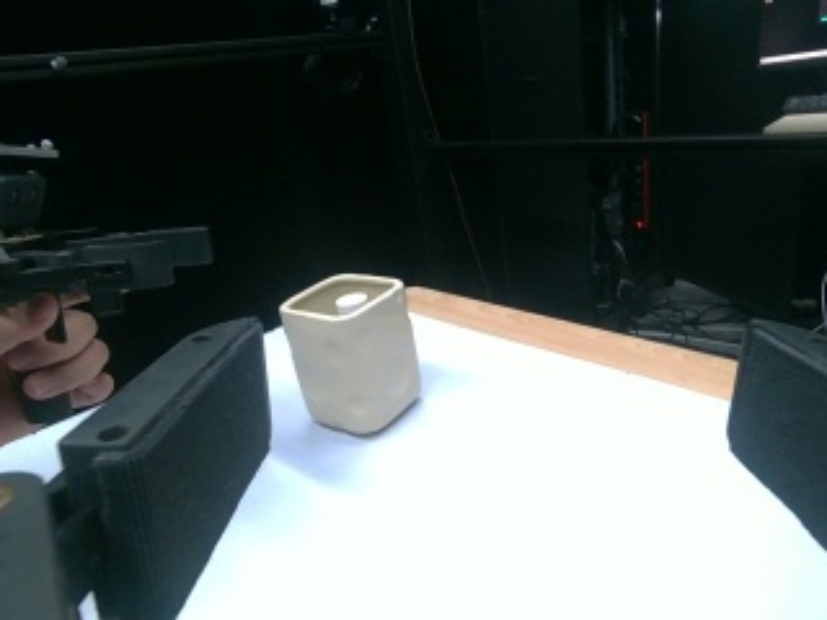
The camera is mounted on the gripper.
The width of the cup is 9.5cm.
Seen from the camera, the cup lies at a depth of 41.6cm.
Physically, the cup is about 13.9cm in length.
